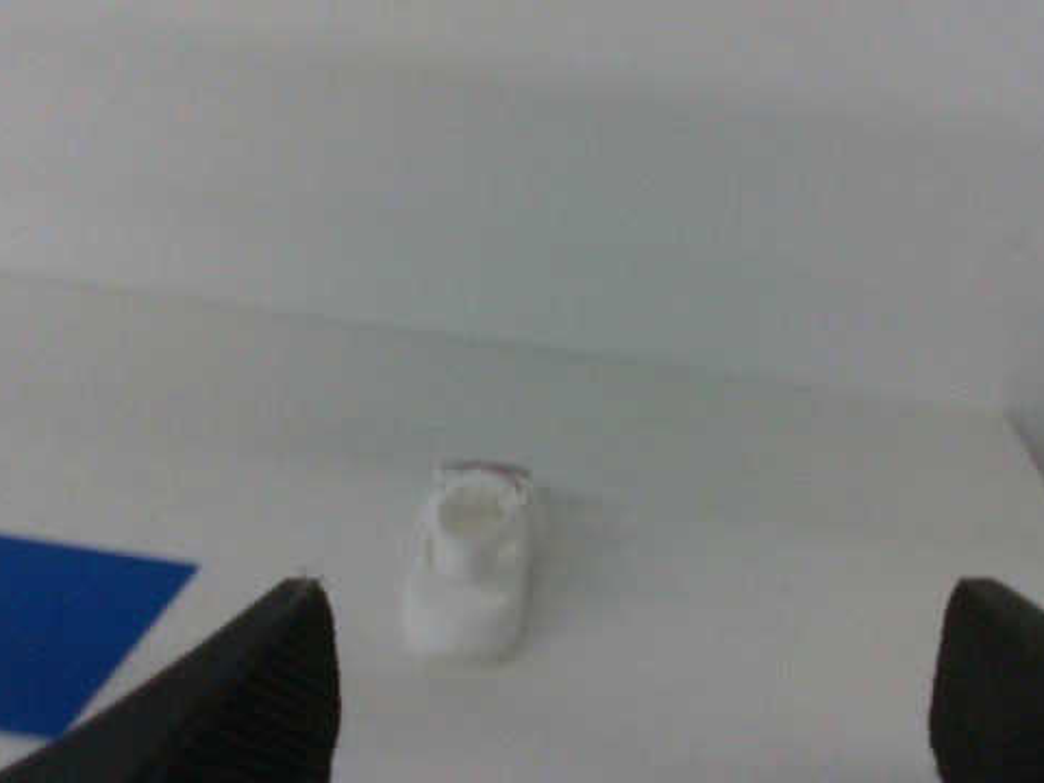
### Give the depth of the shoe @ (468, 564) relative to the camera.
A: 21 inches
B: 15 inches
B

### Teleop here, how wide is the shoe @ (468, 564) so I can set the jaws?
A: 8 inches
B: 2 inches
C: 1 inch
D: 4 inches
B

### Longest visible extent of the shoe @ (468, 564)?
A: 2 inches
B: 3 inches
B

